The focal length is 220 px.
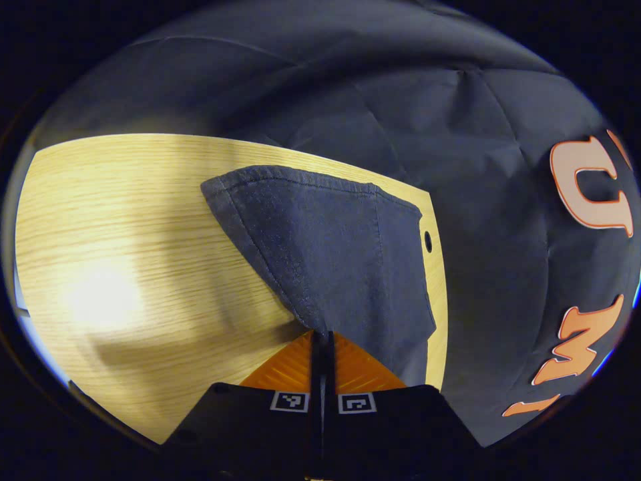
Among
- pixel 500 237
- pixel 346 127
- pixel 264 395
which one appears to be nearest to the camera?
pixel 264 395

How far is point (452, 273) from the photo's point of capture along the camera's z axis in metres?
0.597

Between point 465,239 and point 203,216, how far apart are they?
67.9 cm

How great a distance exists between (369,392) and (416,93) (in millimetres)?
757

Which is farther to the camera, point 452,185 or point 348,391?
point 452,185

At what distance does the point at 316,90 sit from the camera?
1.598ft

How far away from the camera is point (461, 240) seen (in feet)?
1.858

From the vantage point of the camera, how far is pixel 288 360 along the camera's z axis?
3.87 inches

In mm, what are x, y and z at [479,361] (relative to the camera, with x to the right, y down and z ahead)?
(563, 485, 478)

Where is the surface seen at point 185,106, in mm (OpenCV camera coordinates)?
(-392, -443, 403)

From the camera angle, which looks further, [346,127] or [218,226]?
[346,127]

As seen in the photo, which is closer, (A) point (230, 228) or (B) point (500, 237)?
(A) point (230, 228)

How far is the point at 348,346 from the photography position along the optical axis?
0.390 feet

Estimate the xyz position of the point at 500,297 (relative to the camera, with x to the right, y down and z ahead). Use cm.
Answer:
(54.1, 19.1, 44.9)

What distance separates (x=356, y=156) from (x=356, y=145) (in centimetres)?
5.7

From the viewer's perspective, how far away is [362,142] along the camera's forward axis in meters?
0.666

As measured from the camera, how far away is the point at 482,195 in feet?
1.617

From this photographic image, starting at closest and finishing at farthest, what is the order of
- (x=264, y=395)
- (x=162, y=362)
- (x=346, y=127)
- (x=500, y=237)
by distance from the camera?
(x=264, y=395)
(x=162, y=362)
(x=500, y=237)
(x=346, y=127)

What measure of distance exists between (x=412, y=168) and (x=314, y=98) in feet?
1.369

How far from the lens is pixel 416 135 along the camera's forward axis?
574mm

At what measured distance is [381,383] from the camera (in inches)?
2.95

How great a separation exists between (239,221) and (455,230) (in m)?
0.649

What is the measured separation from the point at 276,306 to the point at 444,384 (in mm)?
931
